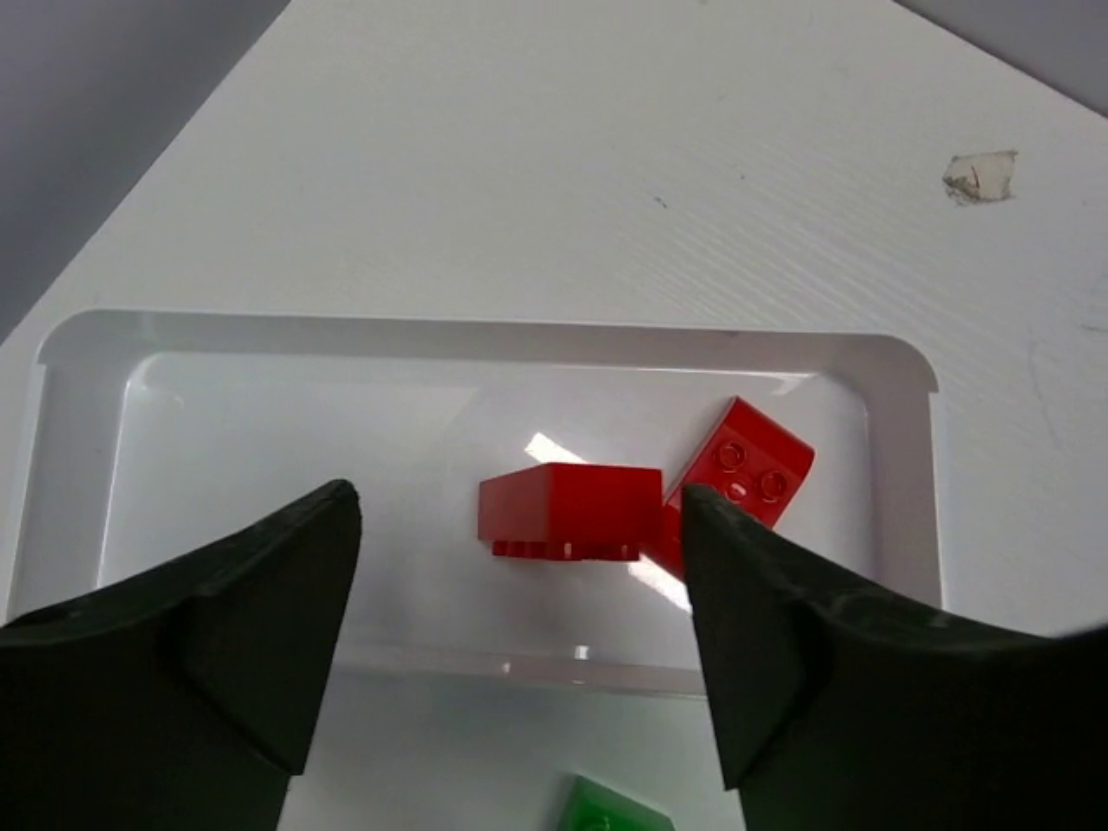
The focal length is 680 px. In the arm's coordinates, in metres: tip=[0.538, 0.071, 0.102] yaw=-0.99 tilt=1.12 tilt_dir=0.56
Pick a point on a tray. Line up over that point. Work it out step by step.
Tray: at (175, 425)
Where the gripper would land: (515, 513)
Offset right in the image ≈ -0.120 m
Offset up in the image ≈ 0.034 m
Image right, in the arm's axes = (cos(yaw), sin(yaw)) = (cos(-0.99), sin(-0.99)) = (0.549, -0.836)
Image up, in the arm's axes = (-sin(yaw), cos(yaw)) = (0.836, 0.549)
Move = offset right · image right + offset up · image up = -0.120 · (0.549, -0.836) + 0.034 · (0.836, 0.549) = (-0.037, 0.119) m
Target = tip + move = (0.538, 0.071) + (-0.037, 0.119) = (0.501, 0.190) m
Length of the move = √((-0.037)² + 0.119²) = 0.125 m
Lined up to begin with (within 0.02 m)? 0.125 ≥ 0.02, so no
